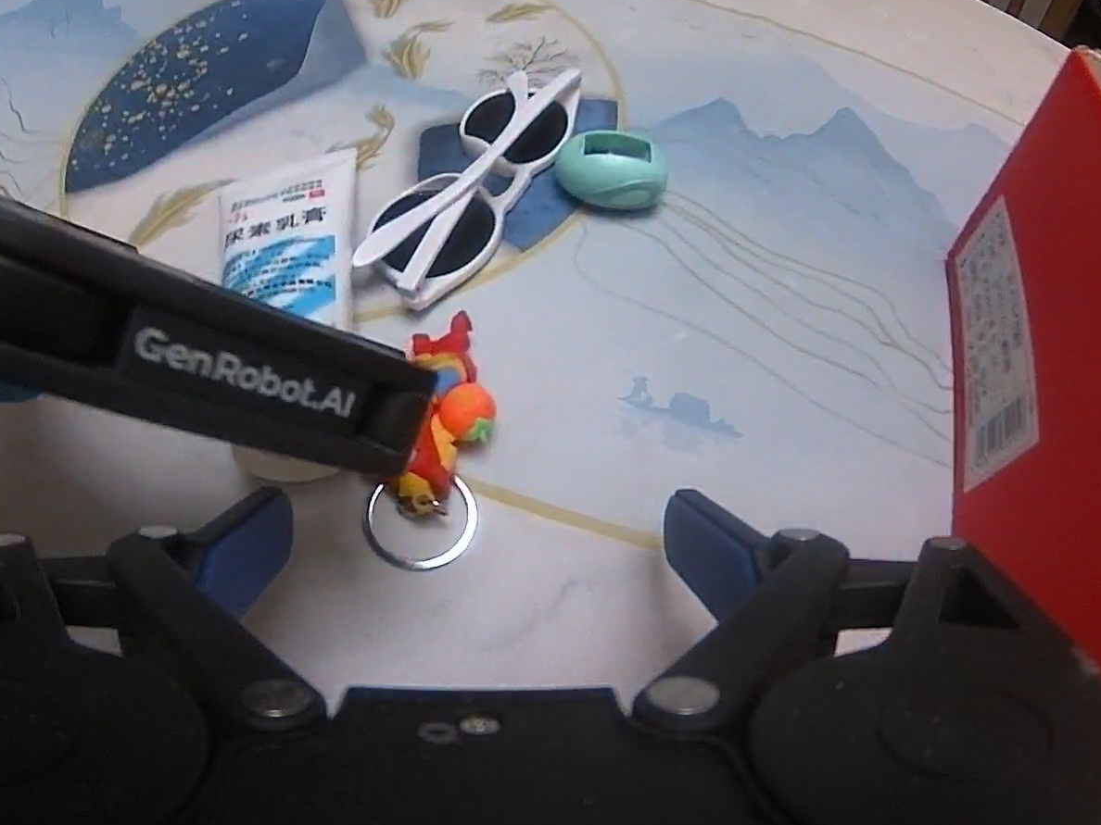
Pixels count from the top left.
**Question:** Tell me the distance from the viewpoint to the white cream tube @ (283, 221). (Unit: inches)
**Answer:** It's 8.3 inches away.

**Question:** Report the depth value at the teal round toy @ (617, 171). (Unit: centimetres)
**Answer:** Roughly 22.6 centimetres.

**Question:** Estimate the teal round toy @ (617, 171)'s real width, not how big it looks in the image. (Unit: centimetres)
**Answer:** Looks like 3.8 centimetres.

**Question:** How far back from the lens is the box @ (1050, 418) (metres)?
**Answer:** Somewhere near 0.138 metres.

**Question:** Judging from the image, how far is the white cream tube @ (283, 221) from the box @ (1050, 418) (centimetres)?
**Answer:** It comes to 23.4 centimetres.

